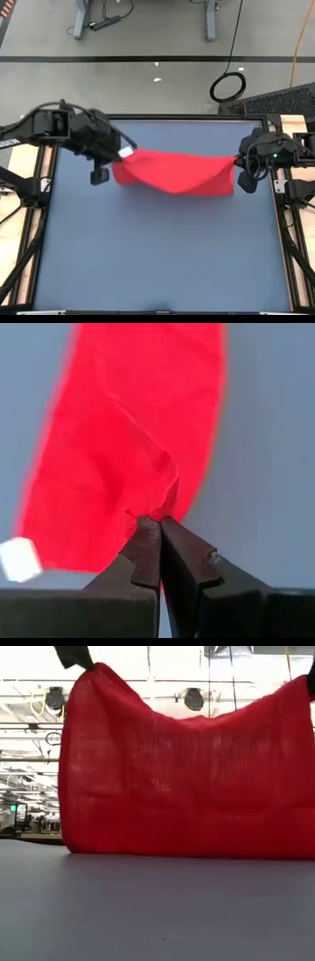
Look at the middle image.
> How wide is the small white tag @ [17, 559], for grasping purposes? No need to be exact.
5 cm
